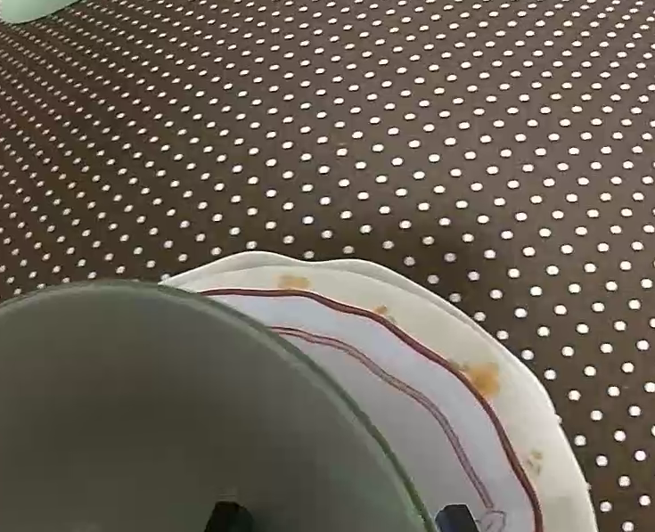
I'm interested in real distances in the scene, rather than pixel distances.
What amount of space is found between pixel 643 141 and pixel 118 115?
0.276m

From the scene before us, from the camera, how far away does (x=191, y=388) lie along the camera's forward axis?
0.310 feet

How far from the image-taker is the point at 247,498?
0.102 meters

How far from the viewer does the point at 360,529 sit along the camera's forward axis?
0.248 ft

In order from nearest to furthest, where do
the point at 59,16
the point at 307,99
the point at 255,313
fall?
the point at 255,313 → the point at 307,99 → the point at 59,16

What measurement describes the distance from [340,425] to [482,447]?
0.080m

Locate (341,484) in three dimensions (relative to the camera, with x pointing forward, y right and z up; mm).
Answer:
(77, 2, -32)

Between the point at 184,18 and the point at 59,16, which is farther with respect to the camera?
the point at 59,16

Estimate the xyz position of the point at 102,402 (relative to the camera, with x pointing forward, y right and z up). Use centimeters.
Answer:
(10.2, -4.6, -2.6)

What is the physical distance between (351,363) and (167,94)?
0.210 metres

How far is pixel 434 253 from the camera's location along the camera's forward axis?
0.219 metres

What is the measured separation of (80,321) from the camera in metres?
0.091

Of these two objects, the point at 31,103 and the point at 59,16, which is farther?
the point at 59,16

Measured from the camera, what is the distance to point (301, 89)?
0.895ft

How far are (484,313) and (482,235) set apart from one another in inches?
1.34

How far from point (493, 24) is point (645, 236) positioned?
0.145 metres

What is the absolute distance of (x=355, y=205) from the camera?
23.5cm

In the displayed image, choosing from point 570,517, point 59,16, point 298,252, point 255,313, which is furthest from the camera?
point 59,16

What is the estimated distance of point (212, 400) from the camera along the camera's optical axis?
0.308 ft

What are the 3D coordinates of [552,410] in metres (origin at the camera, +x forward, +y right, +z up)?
(0.146, 0.066, -0.040)

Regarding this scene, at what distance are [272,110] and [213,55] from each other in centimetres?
6.5

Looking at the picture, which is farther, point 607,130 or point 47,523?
point 607,130

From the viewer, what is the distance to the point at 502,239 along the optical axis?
0.713ft
